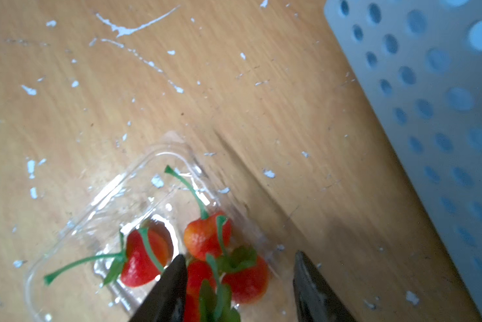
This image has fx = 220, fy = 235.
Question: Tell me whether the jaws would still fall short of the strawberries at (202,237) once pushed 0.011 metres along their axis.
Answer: Yes

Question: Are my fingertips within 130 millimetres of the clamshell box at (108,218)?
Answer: Yes

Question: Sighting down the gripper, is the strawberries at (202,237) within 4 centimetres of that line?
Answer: Yes

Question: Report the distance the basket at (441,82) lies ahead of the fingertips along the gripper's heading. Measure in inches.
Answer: 0.7 inches

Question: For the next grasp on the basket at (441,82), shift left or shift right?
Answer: Right

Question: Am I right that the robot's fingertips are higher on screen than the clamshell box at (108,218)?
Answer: No

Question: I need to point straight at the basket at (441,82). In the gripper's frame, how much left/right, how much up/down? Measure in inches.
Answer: 3.0 inches right; 2.8 inches up

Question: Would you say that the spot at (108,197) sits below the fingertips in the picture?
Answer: No

